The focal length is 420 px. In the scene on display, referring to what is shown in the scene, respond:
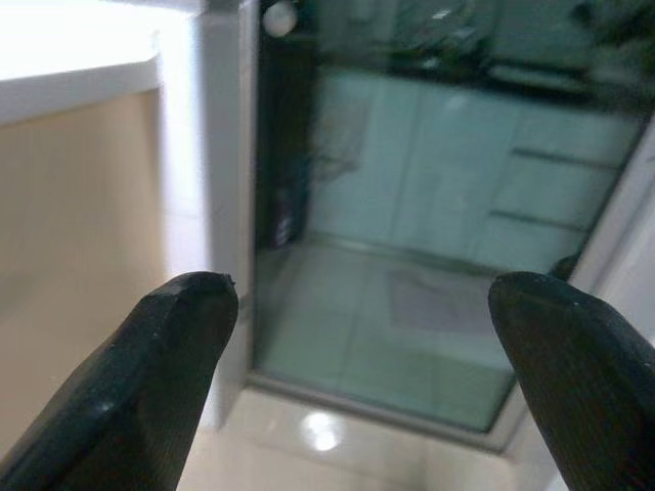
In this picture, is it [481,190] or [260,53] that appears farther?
[481,190]

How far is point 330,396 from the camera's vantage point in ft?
3.366

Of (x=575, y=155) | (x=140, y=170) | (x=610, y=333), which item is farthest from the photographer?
(x=575, y=155)

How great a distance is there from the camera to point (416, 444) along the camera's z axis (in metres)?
0.920

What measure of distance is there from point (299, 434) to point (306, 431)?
0.018 m

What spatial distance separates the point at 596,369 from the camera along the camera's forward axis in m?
0.067

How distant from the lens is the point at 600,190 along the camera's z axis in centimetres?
83.4

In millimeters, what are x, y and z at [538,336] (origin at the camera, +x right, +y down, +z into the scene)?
(41, 18, 82)

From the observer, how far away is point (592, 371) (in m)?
0.067

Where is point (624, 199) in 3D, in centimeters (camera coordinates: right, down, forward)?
(54.0, -8.1, 76.0)

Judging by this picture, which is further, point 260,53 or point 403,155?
point 403,155

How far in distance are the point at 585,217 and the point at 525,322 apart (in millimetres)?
922

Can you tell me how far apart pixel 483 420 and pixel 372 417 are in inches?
10.98

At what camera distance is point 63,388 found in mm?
60

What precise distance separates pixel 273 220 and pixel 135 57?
443 millimetres

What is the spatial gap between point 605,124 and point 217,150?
0.721 m

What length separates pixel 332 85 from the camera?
830 millimetres

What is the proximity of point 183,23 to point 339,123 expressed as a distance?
0.377 metres

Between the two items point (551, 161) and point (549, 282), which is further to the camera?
point (551, 161)

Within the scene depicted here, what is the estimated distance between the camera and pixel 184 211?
26.02 inches

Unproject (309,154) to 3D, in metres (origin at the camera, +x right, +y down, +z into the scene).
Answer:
(-0.046, -0.190, 0.891)

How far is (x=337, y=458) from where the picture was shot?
2.921 ft

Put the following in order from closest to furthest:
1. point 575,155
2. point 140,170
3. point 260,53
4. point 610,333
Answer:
point 610,333 < point 140,170 < point 260,53 < point 575,155
